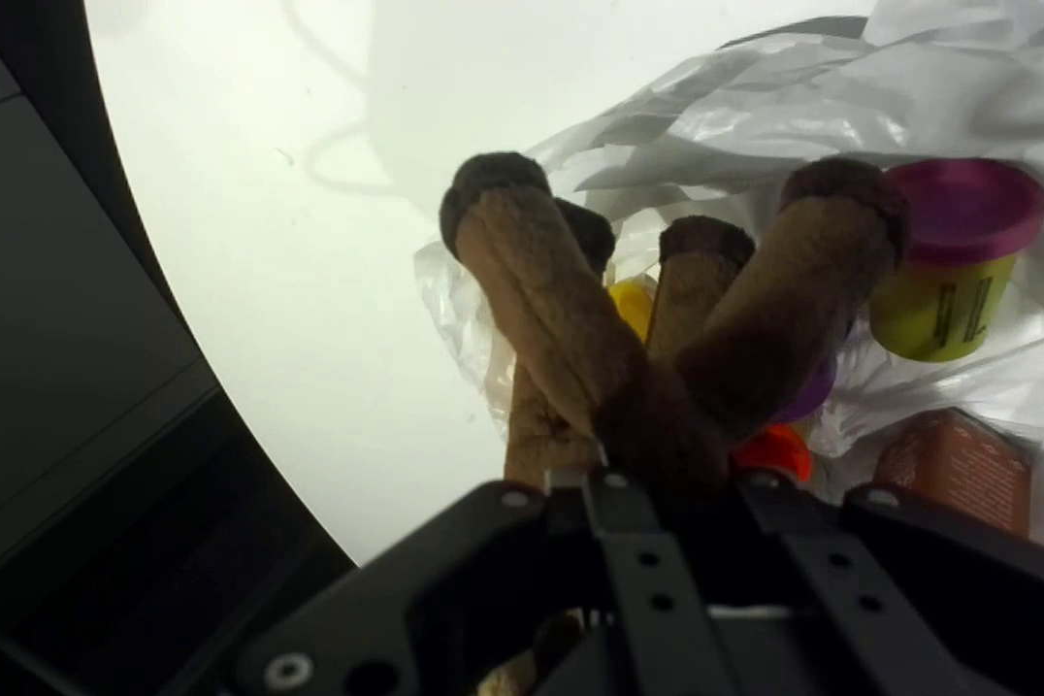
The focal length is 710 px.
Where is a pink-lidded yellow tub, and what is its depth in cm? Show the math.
Position in the image: (948, 281)
Opposite edges: (944, 362), (970, 158)
Size in the image = √((970 - 944)² + (362 - 158)²) = 206 px
True size ≈ 6.9 cm
Depth = focal length × true size / size in the image = 710 × 6.9 / 206 = 23.8 cm
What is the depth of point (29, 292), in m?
1.703
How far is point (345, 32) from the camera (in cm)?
33.9
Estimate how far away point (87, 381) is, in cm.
179.3
